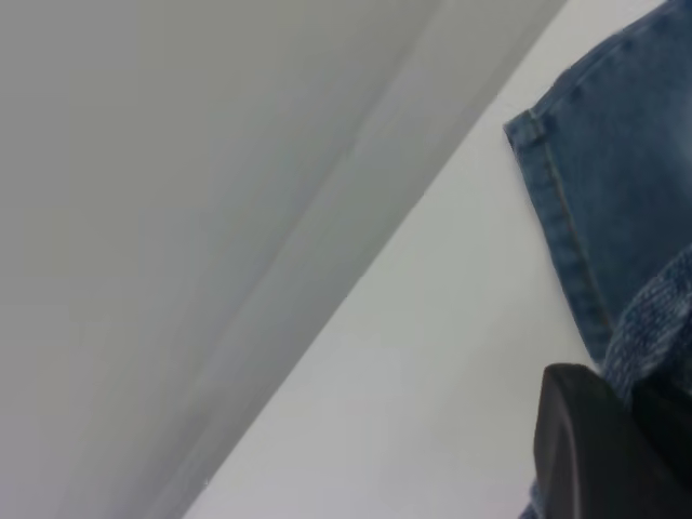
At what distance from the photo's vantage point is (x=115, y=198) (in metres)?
0.426

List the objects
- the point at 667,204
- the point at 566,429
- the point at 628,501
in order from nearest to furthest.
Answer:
the point at 628,501, the point at 566,429, the point at 667,204

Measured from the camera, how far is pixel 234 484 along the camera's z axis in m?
0.463

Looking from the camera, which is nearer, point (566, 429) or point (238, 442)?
point (566, 429)

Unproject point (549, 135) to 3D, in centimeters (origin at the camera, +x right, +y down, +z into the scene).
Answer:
(11.7, -7.8, 39.6)

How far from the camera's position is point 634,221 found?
347mm

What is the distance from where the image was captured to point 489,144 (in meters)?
0.428

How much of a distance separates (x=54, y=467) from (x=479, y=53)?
17.01 inches

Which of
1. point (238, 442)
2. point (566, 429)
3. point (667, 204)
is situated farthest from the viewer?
point (238, 442)

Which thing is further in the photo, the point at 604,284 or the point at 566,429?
the point at 604,284

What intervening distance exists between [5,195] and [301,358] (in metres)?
0.214

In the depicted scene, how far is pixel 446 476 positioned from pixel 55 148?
294 millimetres

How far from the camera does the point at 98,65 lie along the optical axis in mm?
385

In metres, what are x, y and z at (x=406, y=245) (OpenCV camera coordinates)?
(0.036, -0.014, 0.442)

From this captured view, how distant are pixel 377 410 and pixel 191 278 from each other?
170 mm

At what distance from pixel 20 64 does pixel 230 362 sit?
250mm

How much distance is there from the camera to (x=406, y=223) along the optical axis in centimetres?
45.0

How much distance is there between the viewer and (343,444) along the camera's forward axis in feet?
1.363

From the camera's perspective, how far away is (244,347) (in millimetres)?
506

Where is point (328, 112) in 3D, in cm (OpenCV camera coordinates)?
(-1.7, -10.9, 46.6)

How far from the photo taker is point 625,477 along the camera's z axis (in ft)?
0.287

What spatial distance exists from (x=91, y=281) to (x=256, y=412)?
14.7 cm

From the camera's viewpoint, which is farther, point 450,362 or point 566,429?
point 450,362
